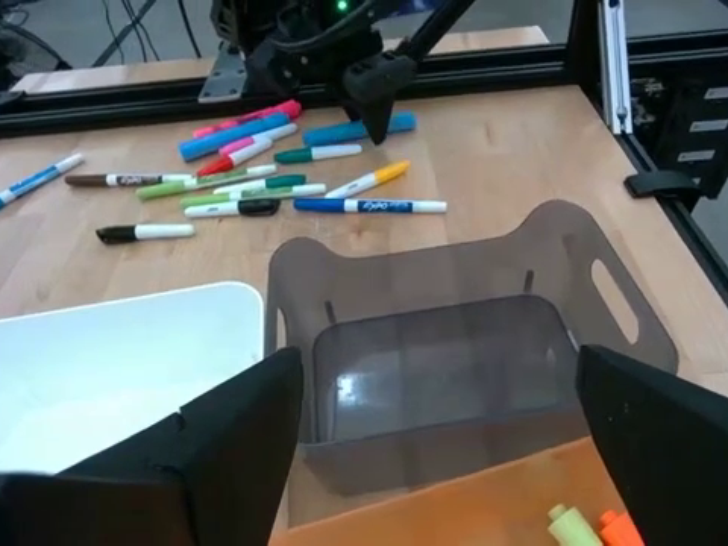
What horizontal-and-vertical displacement aligns the gripper with the blue highlighter at pixel (348, 131)?
[1] 0.057 m left / 0.024 m up
[2] 0.057 m right / 0.024 m down
[3] 0.057 m left / 0.024 m down
[4] 0.057 m right / 0.024 m up
-> [1] 0.057 m left / 0.024 m up
Measured only along the gripper's pointing direction, how far away from the fingertips is the blue highlighter at pixel (348, 131)?
[1] 0.445 m
[2] 0.784 m
-> [1] 0.445 m
